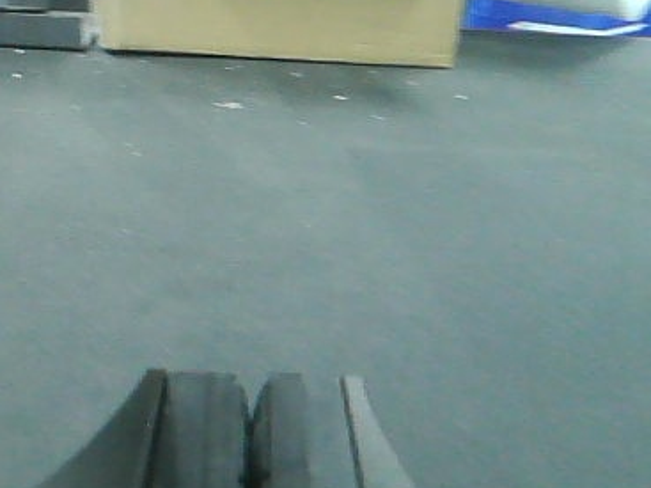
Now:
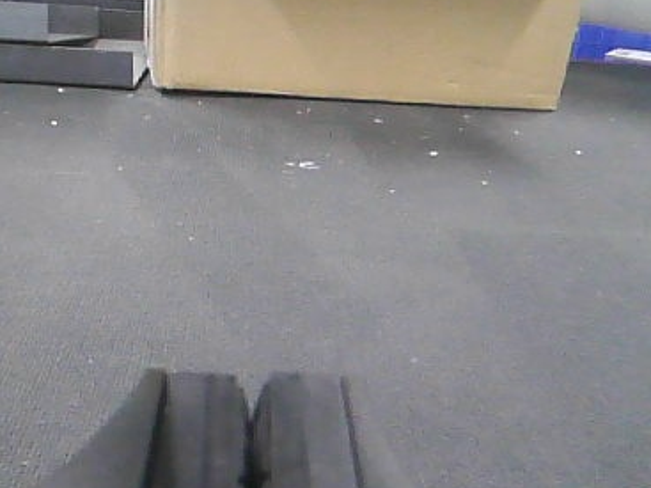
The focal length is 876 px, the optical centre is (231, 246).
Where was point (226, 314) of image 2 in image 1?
[170, 205]
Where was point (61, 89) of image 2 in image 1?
[20, 51]
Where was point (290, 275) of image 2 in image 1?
[220, 181]
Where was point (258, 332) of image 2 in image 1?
[195, 215]
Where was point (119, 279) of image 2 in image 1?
[86, 183]
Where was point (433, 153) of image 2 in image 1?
[344, 98]
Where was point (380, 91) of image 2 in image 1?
[299, 52]
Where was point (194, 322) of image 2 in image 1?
[146, 208]
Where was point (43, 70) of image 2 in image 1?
[3, 34]
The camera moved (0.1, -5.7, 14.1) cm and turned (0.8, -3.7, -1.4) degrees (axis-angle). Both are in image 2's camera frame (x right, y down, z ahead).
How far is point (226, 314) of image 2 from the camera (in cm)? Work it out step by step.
Same point in image 1: (170, 205)
Lens distortion: small
Without the rotation = (170, 205) rotated by (-0.8, 3.7, 1.4) degrees = (228, 217)
Shift in y = 217 - 314 = -97 px
Pixels from centre = 217 - 246 = -29 px
Depth = (focal length * move down - pixels from centre * move ahead) / shift = (876 * (-5.7) - (-29) * 14.1) / (-97) = (-4993.2 - (-408.9)) / (-97) = -4584.3 / (-97) = 47.3 cm
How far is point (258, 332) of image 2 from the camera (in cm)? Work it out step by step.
Same point in image 1: (195, 215)
Lens distortion: small
Without the rotation = (195, 215) rotated by (-0.8, 3.7, 1.4) degrees = (252, 227)
Shift in y = 227 - 332 = -105 px
Pixels from centre = 227 - 246 = -19 px
Depth = (focal length * move down - pixels from centre * move ahead) / shift = (876 * (-5.7) - (-19) * 14.1) / (-105) = (-4993.2 - (-267.9)) / (-105) = -4725.3 / (-105) = 45.0 cm
